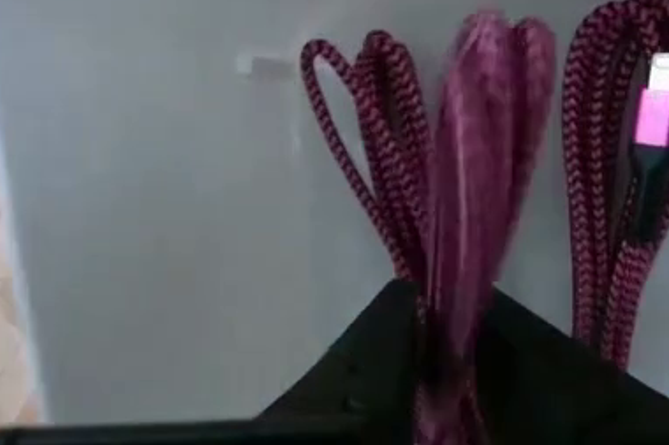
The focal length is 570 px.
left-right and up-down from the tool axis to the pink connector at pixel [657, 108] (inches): right 1.5 and up 1.5
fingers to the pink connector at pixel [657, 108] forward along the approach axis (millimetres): 10
